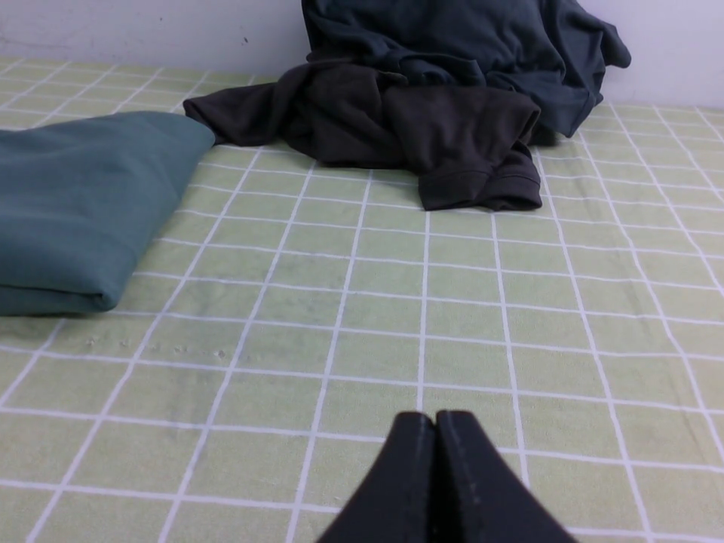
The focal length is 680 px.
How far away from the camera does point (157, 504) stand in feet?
0.908

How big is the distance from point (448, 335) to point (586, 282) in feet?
0.350

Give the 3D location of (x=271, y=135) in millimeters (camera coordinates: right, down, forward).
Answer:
(-75, -113, 579)

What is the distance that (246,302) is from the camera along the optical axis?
0.391 meters

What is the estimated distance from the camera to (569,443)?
0.303m

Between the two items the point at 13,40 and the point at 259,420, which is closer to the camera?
the point at 259,420

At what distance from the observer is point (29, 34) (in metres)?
0.736

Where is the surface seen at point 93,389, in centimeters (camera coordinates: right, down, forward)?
(-12.5, 5.5, 33.1)

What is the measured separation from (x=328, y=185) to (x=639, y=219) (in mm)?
231

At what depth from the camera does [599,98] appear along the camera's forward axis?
624mm

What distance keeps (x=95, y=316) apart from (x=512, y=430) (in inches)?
8.90

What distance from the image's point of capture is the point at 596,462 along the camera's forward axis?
0.294 meters

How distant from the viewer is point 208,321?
37.5cm

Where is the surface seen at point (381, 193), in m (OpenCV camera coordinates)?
(0.014, -0.058, 0.509)

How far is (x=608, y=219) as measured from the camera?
1.596ft

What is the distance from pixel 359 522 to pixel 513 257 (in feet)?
1.221

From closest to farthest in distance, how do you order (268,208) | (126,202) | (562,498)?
(562,498)
(126,202)
(268,208)

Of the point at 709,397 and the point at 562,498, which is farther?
the point at 709,397

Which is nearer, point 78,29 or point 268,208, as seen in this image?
point 268,208

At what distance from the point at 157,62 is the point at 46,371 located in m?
0.480

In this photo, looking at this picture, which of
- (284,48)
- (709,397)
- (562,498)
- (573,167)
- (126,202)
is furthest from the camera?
(284,48)

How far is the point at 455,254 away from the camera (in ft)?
1.440

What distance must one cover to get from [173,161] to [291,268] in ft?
0.395
